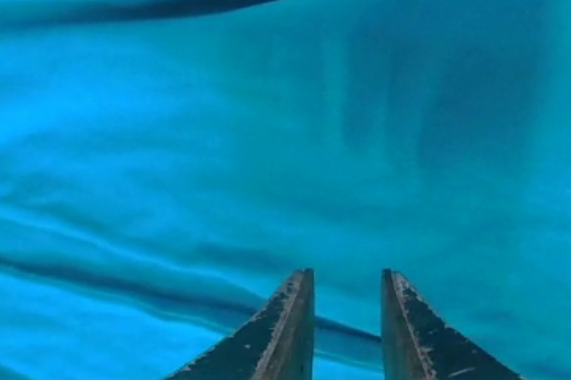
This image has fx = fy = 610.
Along the gripper's pointing direction, how far is the fingertip plane from the teal cloth at (x=103, y=131)? No need to be exact. Tell me briefly. -> Close to 6 cm.
Which way should I jog the tool to line it up with the teal cloth at (x=103, y=131), left or right? Tell me briefly. -> Should be left.
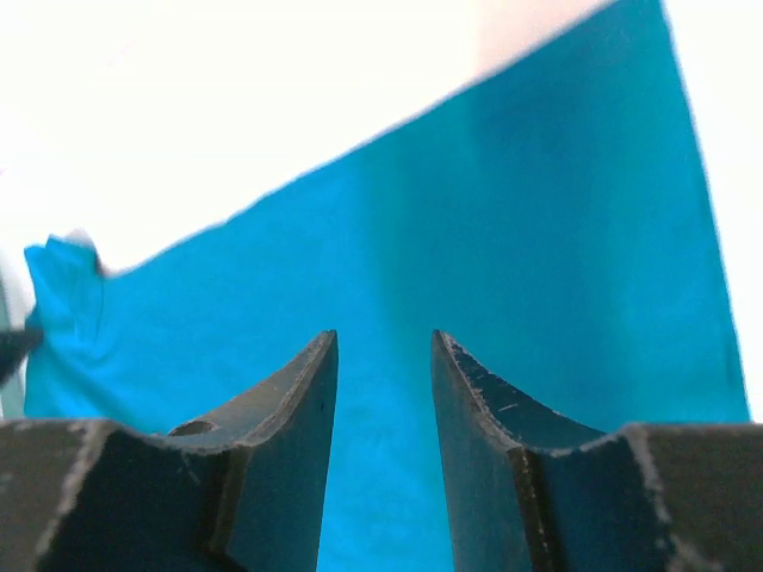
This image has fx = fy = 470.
Along the gripper's pointing direction, how far is the fingertip plane from the cloth at (x=531, y=221)? No need to be exact. Tell me briefly. -> Close to 6 cm.
Which way should I jog the tool to line it up with the cloth at (x=531, y=221), left or right? Tell me briefly. -> Should be right.
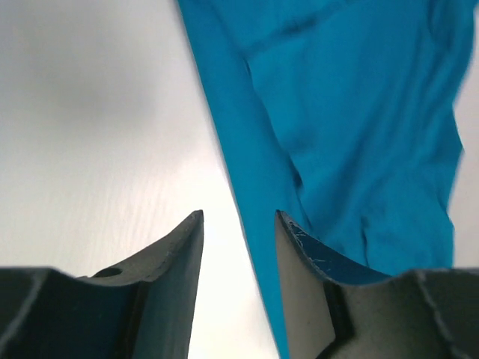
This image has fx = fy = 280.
Along the gripper's pointing direction, how far is the fingertip plane from the teal cloth at (x=331, y=93)? No need to be exact. Tell me briefly. -> Close to 12 cm.
Which way should I jog the tool to line it up with the teal cloth at (x=331, y=93), left or right? Tell me briefly. -> Should be right.
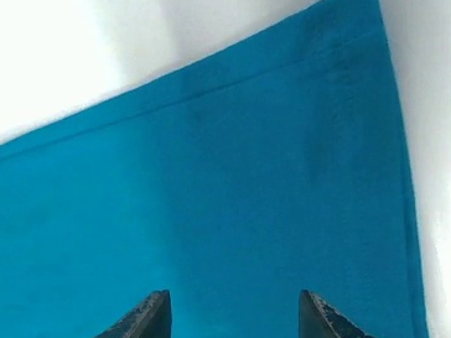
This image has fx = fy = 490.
Along the gripper's pointing direction, how far is the fingertip plane from the teal cloth at (x=238, y=182)? No need to be exact. Tell me briefly. -> Close to 5 cm.
